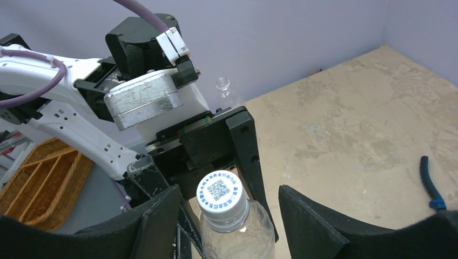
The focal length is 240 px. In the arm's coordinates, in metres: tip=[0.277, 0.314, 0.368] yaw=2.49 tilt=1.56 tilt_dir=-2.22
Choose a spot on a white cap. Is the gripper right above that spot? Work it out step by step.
White cap: pixel (220, 193)
Where the gripper would land: (229, 190)
Gap right in the image ~ -0.005 m
Gap up in the image ~ -0.003 m
Image right, in the arm's axes = (cos(yaw), sin(yaw)) = (cos(2.49), sin(2.49)) = (-0.795, 0.606)
Image up, in the arm's axes = (-sin(yaw), cos(yaw)) = (-0.606, -0.795)
Move = gap right * image right + gap up * image up = -0.005 * (-0.795, 0.606) + (-0.003) * (-0.606, -0.795) = (0.006, -0.001) m
New position = tip + move = (0.277, 0.314) + (0.006, -0.001) = (0.283, 0.313) m
Distance to move = sqrt(0.006**2 + (-0.001)**2) = 0.006 m
Lined up (within 0.02 m)? 0.006 < 0.02, so yes
